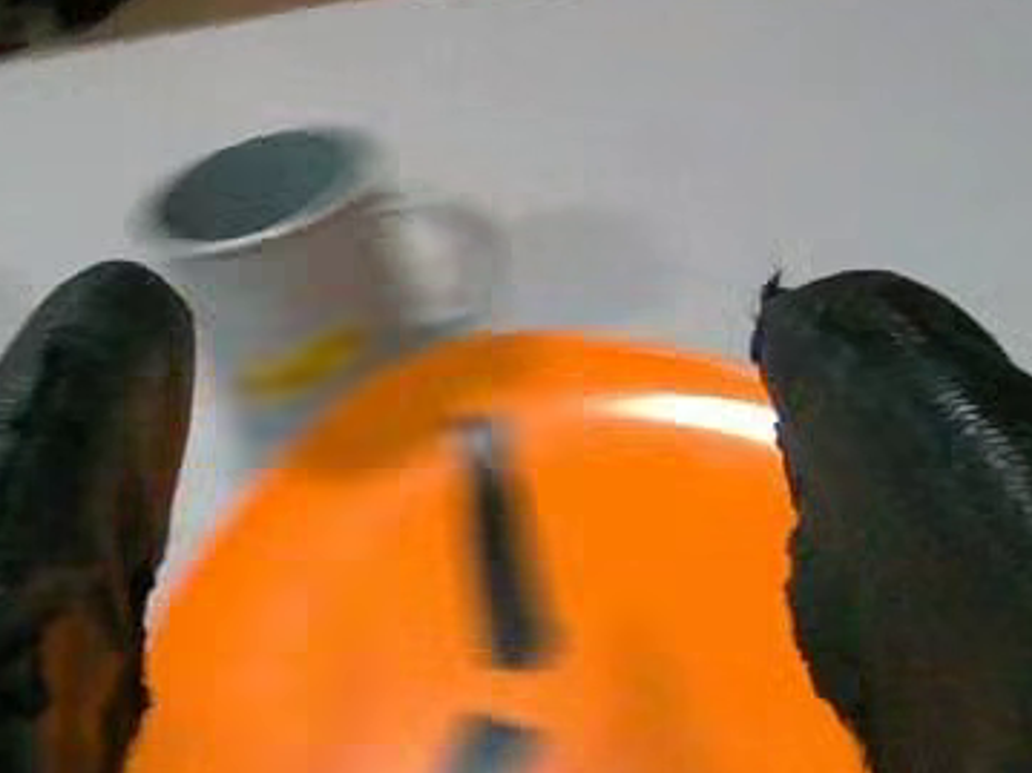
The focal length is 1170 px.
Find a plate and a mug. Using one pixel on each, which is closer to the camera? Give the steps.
Plate: at (478, 676), depth ≈ 29.5 cm
Mug: at (294, 254), depth ≈ 36.9 cm
Compare the depths: 29.5 < 36.9
Closer to the camera: plate
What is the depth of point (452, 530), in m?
0.340
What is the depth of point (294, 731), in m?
0.298
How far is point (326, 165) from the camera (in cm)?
41.2
